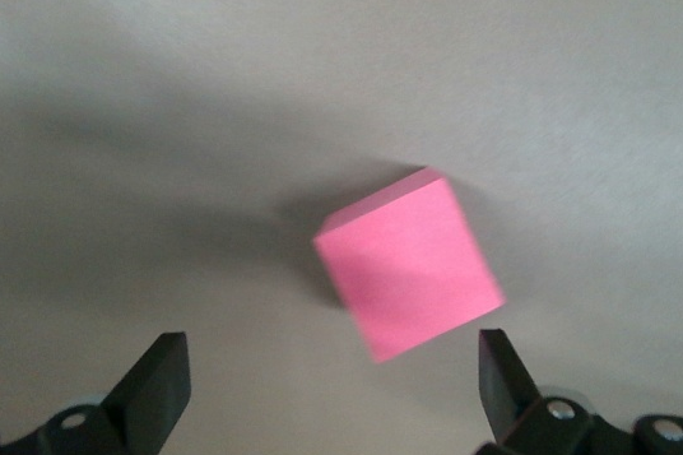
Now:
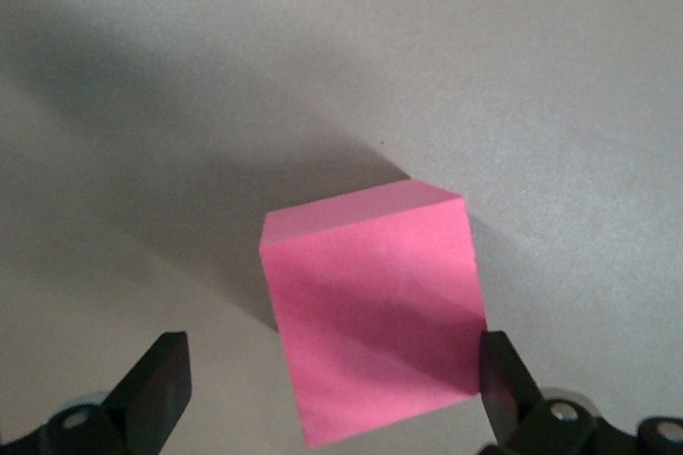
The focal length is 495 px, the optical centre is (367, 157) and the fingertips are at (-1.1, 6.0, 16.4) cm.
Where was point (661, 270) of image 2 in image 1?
[629, 168]
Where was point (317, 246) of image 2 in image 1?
[352, 230]
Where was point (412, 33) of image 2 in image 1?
[387, 49]
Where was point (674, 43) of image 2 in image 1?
out of view
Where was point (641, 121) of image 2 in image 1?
[577, 61]
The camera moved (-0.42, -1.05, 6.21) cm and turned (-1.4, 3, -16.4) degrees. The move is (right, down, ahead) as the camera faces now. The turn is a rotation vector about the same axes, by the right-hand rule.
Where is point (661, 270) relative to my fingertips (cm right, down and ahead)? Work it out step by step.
Same point in image 1: (629, 168)
Lens distortion: small
Corrected for the turn = (629, 168) rotated by (1.4, -3, 16.4) degrees = (585, 224)
Shift in x = 585 - 661 = -76 px
Pixels from centre = 585 - 367 = 218 px
Depth = (focal length × move right - pixels from centre × move ahead) / shift = (495 × (-0.42) - 218 × 6.21) / (-76) = (-207.9 - 1353.78) / (-76) = -1561.68 / (-76) = 20.5 cm
Right of the camera ≈ 12.3 cm
Down from the camera ≈ 4.8 cm
Offset = (right, down, depth) - fingertips = (12.3, 4.8, 20.5) - (-1.1, 6.0, 16.4) = (13.4, -1.2, 4.1) cm
Between the fingers? no
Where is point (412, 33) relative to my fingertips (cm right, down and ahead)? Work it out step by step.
Same point in image 1: (387, 49)
Lens distortion: small
Corrected for the turn = (387, 49) rotated by (1.4, -3, 16.4) degrees = (393, 43)
Shift in x = 393 - 412 = -19 px
Pixels from centre = 393 - 367 = 26 px
Depth = (focal length × move right - pixels from centre × move ahead) / shift = (495 × (-0.42) - 26 × 6.21) / (-19) = (-207.9 - 161.46) / (-19) = -369.36 / (-19) = 19.4 cm
Right of the camera = (x - centre x) × depth / focal length = (412 - 367) × 19.4 / 495 = 1.8 cm
Down from the camera = (y - centre y) × depth / focal length = (33 - 157) × 19.4 / 495 = -4.9 cm
Offset = (right, down, depth) - fingertips = (1.8, -4.9, 19.4) - (-1.1, 6.0, 16.4) = (2.9, -10.9, 3.0) cm
Between the fingers? no
